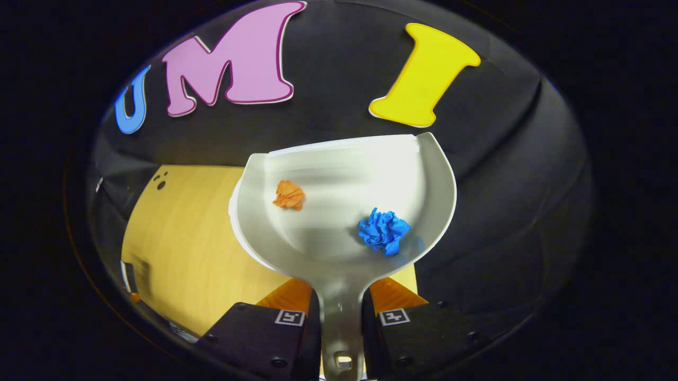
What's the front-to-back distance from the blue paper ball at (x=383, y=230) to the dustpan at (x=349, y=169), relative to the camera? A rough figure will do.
Approx. 1 inch.
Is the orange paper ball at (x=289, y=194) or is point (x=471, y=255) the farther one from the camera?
Point (x=471, y=255).
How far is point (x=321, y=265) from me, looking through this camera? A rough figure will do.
Approx. 5 inches.
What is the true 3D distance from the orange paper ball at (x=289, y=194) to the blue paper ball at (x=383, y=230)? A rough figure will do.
Approx. 4 inches.
